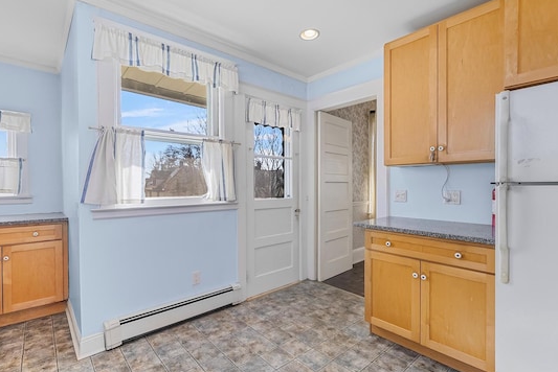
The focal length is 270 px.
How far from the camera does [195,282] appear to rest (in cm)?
253

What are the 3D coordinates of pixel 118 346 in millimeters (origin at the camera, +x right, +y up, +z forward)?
(-1218, -1215, 2032)

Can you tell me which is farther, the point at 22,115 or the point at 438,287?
the point at 22,115

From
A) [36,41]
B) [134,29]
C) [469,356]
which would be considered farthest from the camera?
[36,41]

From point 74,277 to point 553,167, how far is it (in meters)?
3.26

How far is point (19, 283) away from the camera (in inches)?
92.4

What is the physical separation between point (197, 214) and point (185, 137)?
2.37ft

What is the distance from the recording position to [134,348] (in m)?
2.03

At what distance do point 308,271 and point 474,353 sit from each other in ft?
6.66

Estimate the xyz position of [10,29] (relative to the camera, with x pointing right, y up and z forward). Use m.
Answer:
(-2.41, 1.41, 2.30)

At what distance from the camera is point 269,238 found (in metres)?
3.18

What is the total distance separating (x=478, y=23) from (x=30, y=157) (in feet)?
14.2

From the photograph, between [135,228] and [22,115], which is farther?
[22,115]

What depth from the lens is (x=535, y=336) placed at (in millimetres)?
1493

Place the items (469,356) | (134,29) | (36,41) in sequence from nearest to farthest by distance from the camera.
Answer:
1. (469,356)
2. (134,29)
3. (36,41)

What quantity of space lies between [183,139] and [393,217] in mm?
2109

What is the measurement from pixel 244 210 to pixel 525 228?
2.15 metres

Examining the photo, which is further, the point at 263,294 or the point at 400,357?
the point at 263,294

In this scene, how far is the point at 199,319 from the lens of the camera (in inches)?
98.3

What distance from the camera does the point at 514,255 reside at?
5.06 ft

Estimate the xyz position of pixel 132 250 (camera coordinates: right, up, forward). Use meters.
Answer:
(-1.18, -0.52, 2.15)

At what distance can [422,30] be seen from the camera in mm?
2200

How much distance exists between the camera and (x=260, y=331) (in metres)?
2.33
